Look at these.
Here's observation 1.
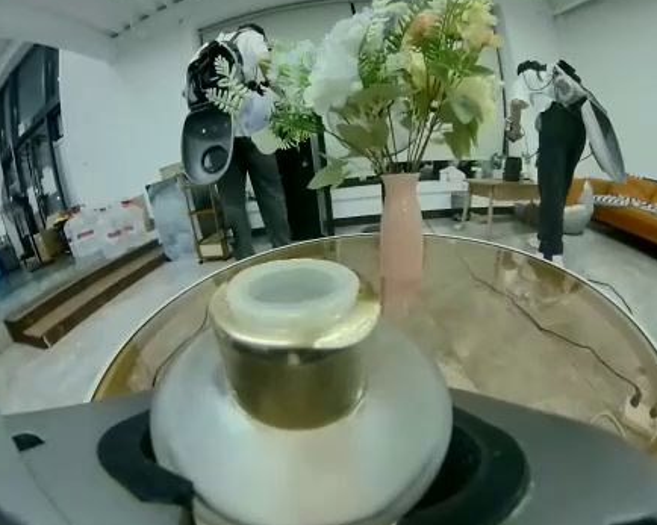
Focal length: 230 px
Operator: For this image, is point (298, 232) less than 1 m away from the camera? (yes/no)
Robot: no
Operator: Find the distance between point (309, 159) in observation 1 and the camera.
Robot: 1.91 m
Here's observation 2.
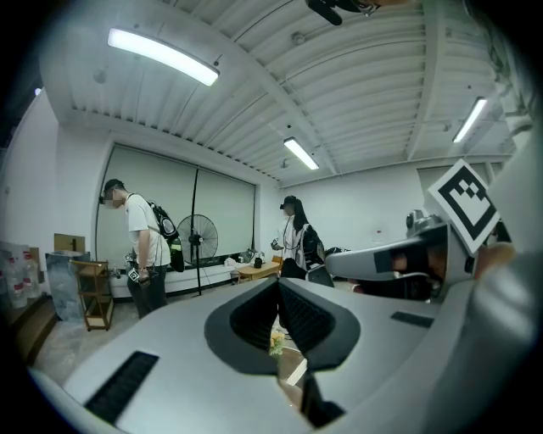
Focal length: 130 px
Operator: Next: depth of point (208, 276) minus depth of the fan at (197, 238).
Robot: 0.49 m
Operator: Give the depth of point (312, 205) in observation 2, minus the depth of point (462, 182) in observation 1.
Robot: 1.35 m
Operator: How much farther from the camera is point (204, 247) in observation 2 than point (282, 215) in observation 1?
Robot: 0.33 m
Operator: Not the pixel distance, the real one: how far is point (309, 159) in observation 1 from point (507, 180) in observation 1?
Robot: 1.69 m
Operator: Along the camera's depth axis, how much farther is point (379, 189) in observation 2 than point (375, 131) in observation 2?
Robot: 0.92 m
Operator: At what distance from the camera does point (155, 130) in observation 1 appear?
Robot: 1.98 m
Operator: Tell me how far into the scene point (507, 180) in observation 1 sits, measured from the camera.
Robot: 1.62 m
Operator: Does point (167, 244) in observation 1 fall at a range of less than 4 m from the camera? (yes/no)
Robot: yes
